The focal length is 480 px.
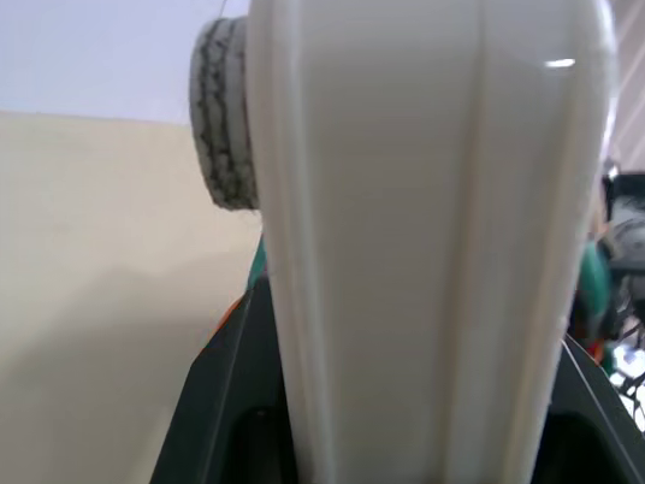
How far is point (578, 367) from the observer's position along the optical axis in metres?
0.066

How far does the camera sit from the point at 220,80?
0.061 meters

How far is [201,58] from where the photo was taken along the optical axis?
0.202 ft

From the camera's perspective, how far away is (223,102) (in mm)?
61

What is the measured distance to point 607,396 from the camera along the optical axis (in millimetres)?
62

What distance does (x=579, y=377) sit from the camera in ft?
0.210

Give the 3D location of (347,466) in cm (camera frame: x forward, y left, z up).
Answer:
(6.0, -0.3, -2.8)

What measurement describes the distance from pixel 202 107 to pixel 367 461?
1.96 inches

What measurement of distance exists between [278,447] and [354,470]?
1.0 cm

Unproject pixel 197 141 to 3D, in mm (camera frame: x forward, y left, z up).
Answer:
(63, 16, 13)

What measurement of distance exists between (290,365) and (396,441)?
0.016 m

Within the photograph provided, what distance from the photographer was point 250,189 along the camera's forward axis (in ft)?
0.209

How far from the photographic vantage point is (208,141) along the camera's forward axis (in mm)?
63

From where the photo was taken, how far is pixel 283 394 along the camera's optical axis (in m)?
0.060

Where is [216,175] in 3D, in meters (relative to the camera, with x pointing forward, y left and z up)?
(0.064, 0.014, 0.009)
